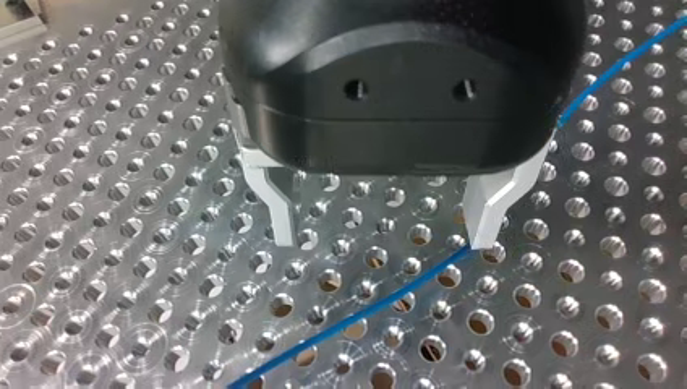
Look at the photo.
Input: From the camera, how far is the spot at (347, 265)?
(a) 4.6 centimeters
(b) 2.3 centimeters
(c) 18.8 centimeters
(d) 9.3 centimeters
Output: (c)
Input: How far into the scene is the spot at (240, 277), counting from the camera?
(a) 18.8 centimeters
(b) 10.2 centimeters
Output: (a)
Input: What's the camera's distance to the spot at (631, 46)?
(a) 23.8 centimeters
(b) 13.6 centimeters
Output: (a)
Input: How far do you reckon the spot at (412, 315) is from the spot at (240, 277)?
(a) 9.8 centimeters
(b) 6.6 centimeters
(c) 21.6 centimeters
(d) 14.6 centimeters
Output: (b)
